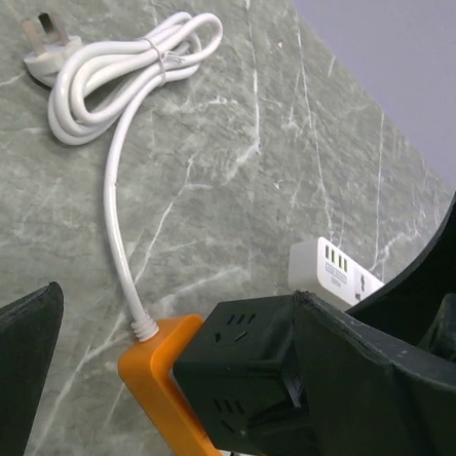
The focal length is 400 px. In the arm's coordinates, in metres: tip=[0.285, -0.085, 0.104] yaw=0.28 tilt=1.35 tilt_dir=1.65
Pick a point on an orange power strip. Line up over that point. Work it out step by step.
Orange power strip: at (146, 364)
Going straight down, the gripper lands at: (62, 330)
Error right in the picture ≈ 0.036 m
Error up in the picture ≈ -0.016 m
Picture right, in the arm's axes = (cos(yaw), sin(yaw)) = (cos(0.28), sin(0.28)) = (0.961, 0.276)
Picture up, in the arm's axes = (-sin(yaw), cos(yaw)) = (-0.276, 0.961)
Move = error right * picture right + error up * picture up = 0.036 * (0.961, 0.276) + (-0.016) * (-0.276, 0.961) = (0.039, -0.005) m
Goal = tip + move = (0.285, -0.085) + (0.039, -0.005) = (0.324, -0.090) m
Distance to move = sqrt(0.039^2 + (-0.005)^2) = 0.039 m
Lined up before the move (within 0.02 m)? 0.039 >= 0.02, so no
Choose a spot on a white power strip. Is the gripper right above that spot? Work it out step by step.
White power strip: at (321, 271)
Going straight down, the gripper lands at: (62, 330)
Error right in the picture ≈ 0.208 m
Error up in the picture ≈ 0.075 m
Picture right, in the arm's axes = (cos(yaw), sin(yaw)) = (cos(0.28), sin(0.28)) = (0.961, 0.276)
Picture up, in the arm's axes = (-sin(yaw), cos(yaw)) = (-0.276, 0.961)
Move = error right * picture right + error up * picture up = 0.208 * (0.961, 0.276) + 0.075 * (-0.276, 0.961) = (0.179, 0.129) m
Goal = tip + move = (0.285, -0.085) + (0.179, 0.129) = (0.464, 0.044) m
Distance to move = sqrt(0.179^2 + 0.129^2) = 0.221 m
Lined up (within 0.02 m)? 0.221 >= 0.02, so no
